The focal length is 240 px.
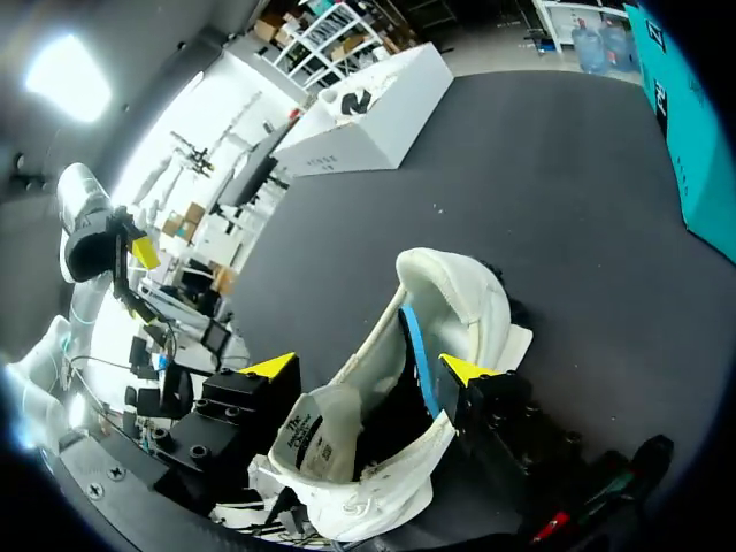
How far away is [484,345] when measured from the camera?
0.110 meters

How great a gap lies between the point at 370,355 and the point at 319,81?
17.826 ft

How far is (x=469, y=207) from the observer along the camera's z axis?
24.5 centimetres

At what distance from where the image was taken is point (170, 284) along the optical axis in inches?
121.20

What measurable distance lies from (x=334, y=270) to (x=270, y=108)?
4.888 m

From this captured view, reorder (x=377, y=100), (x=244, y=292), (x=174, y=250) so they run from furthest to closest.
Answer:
(x=174, y=250) > (x=244, y=292) > (x=377, y=100)

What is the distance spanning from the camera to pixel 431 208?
0.912 ft

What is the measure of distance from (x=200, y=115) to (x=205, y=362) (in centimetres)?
406.7

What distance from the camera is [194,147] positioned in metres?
1.029

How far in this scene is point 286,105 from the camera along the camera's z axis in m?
3.805

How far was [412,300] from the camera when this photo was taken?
15.1 centimetres

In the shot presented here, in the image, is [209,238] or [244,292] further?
[209,238]

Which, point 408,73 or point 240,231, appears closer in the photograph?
point 408,73

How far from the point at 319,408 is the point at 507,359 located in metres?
0.143

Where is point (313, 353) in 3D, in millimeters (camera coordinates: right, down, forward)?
(-75, 110, 305)

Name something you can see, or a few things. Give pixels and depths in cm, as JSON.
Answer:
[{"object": "shoe", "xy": [460, 299], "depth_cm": 10.7}]

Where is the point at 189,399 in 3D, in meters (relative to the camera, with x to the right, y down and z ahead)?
(-1.820, 1.294, 1.686)

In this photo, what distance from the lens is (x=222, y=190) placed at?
2168 mm
